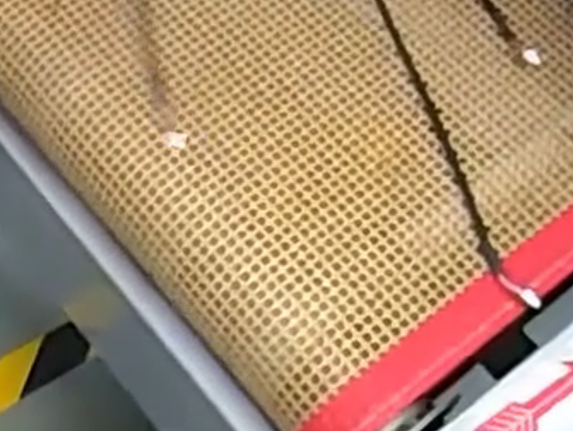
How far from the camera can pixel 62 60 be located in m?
0.516

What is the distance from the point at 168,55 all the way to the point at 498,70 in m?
0.151

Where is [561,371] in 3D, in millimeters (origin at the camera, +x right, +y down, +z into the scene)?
(104, 60, 449)

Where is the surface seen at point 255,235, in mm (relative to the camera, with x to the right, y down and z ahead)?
(-13, 8, 476)

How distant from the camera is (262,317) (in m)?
0.464

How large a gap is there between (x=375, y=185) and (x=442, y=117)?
53 mm

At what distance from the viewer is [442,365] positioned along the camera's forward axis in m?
0.453

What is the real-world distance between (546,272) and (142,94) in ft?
0.618

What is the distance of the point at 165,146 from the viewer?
1.593ft

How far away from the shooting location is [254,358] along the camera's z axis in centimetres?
46.6

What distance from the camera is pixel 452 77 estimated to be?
530mm

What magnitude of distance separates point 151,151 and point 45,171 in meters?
0.072

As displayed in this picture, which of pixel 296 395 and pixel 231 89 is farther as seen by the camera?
pixel 231 89

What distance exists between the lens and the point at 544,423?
0.438 metres

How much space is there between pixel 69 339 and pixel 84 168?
1.785ft

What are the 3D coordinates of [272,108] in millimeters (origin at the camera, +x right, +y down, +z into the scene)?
(-6, -47, 503)

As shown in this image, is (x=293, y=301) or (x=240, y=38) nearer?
(x=293, y=301)

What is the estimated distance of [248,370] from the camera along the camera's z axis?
1.542ft

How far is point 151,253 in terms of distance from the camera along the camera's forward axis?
485mm

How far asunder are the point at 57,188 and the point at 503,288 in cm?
20.7

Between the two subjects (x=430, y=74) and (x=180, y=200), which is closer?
(x=180, y=200)
